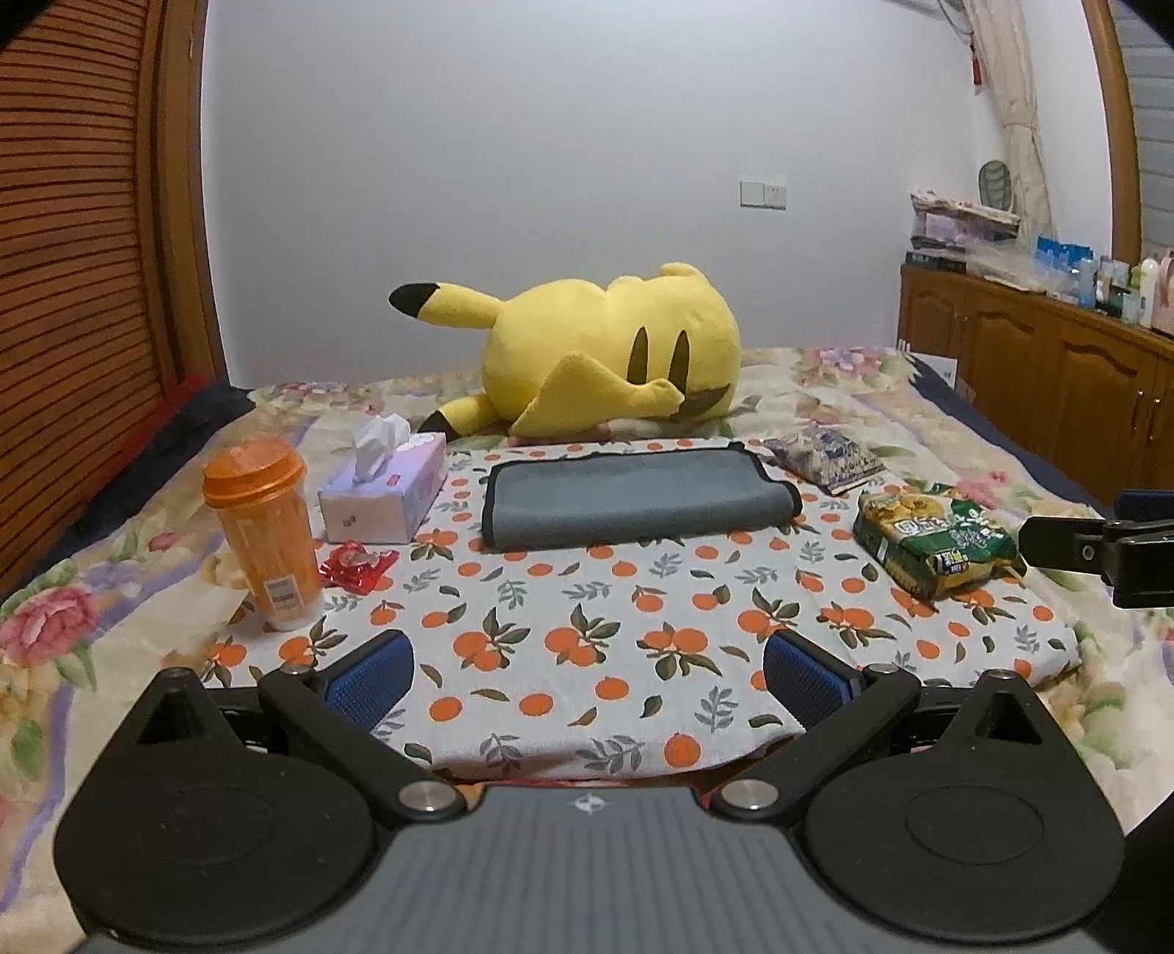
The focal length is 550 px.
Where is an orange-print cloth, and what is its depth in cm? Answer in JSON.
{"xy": [588, 632], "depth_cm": 38.3}
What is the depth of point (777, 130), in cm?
148.0
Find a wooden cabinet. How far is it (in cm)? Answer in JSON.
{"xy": [1043, 368], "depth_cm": 108.5}
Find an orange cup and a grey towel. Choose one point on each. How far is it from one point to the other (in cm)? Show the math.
Orange cup: pixel (265, 529), depth: about 33.6 cm
Grey towel: pixel (632, 496), depth: about 53.1 cm
Offset in the image plane: about 27.0 cm
Depth offset = 53.1 - 33.6 = 19.5 cm
Distance = sqrt(offset in the image plane^2 + depth offset^2) = sqrt(27.0^2 + 19.5^2) = 33.3 cm
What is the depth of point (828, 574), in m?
0.43
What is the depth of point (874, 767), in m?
0.06
